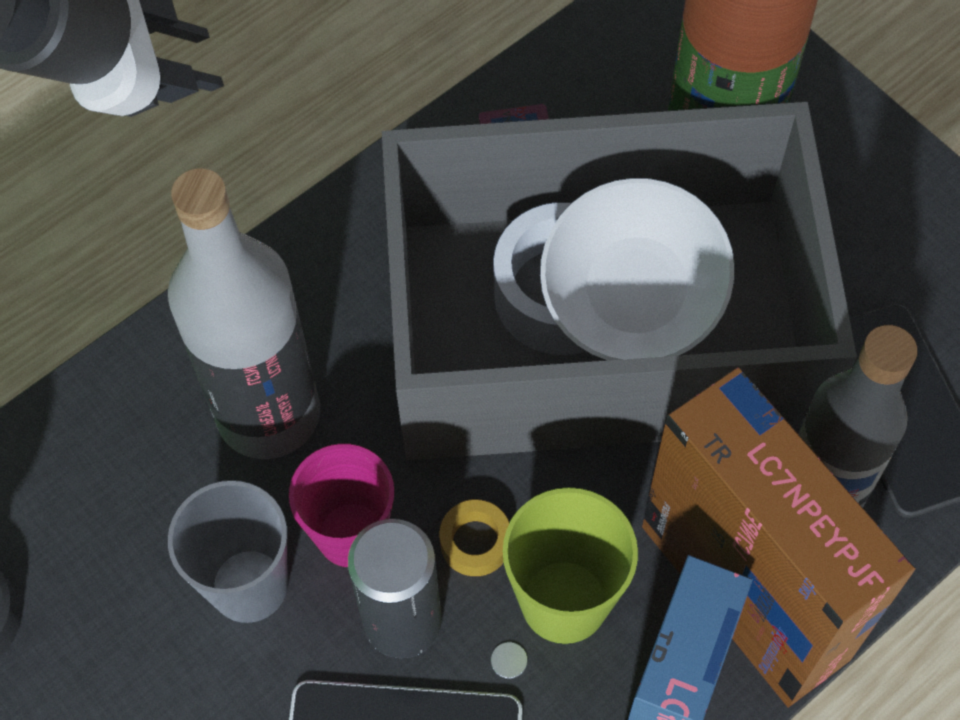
Between pixel (x=457, y=294) and the can at (x=396, y=587), the distance is 30.1 centimetres.
Between the bottle at (x=862, y=412) and the cup at (x=569, y=562), the distance is 24.4 centimetres.
Between the box at (x=772, y=533) and pixel (x=786, y=117), the distance is 34.8 centimetres.
Between pixel (x=759, y=307) and pixel (x=591, y=348), the distance is 16.9 centimetres.
